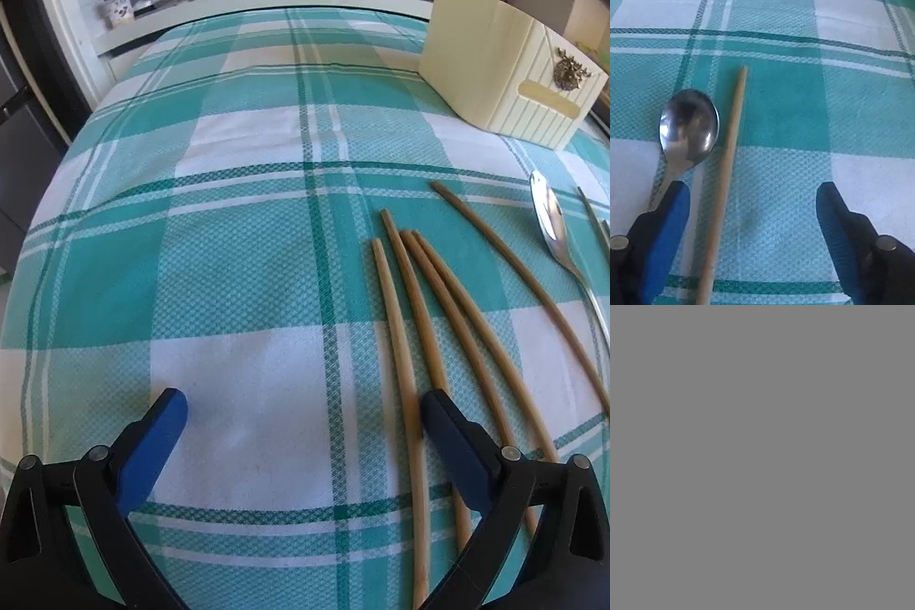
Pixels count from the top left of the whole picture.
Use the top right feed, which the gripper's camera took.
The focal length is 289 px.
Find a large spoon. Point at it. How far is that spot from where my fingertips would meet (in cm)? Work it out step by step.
Where the fingertips would meet: at (755, 189), depth: about 12.9 cm
Large spoon: at (690, 125), depth: about 15.1 cm
Ahead = object depth - fingertip depth = 15.1 - 12.9 = 2.2 cm
Right of the fingertips: about -3.4 cm
Down from the fingertips: about -2.8 cm
Straight-line distance = sqrt(ahead^2 + right^2 + down^2) = sqrt(2.2^2 + (-3.4)^2 + (-2.8)^2) = 4.9 cm
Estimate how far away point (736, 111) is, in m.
0.18
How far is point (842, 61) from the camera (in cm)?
21.1
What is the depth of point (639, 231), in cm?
7.8
